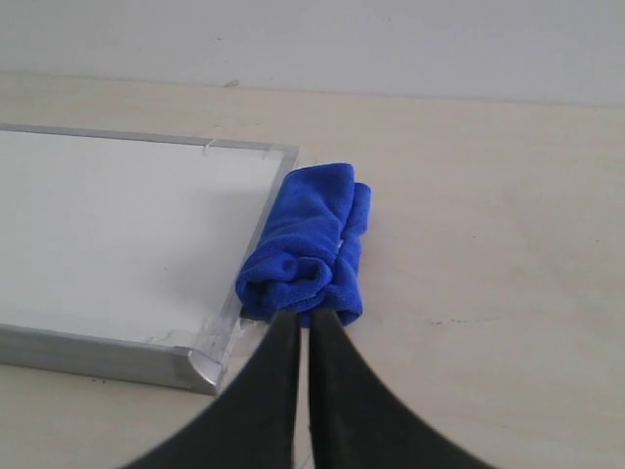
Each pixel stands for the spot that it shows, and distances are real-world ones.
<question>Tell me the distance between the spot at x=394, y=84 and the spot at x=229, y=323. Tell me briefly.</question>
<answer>About 43.6 cm.</answer>
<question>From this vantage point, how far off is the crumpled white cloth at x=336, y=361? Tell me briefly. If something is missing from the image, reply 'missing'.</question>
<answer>missing</answer>
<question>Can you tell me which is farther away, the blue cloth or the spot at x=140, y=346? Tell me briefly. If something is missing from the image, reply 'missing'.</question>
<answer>Looks like the blue cloth.</answer>
